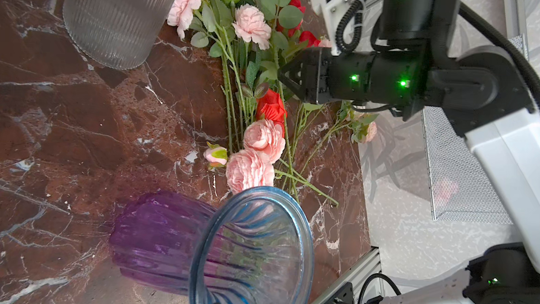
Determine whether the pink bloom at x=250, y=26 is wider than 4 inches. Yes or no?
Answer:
No.
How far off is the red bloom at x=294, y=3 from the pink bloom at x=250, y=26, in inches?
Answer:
It's about 4.1 inches.
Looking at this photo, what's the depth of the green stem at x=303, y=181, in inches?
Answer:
About 21.0 inches from the camera.
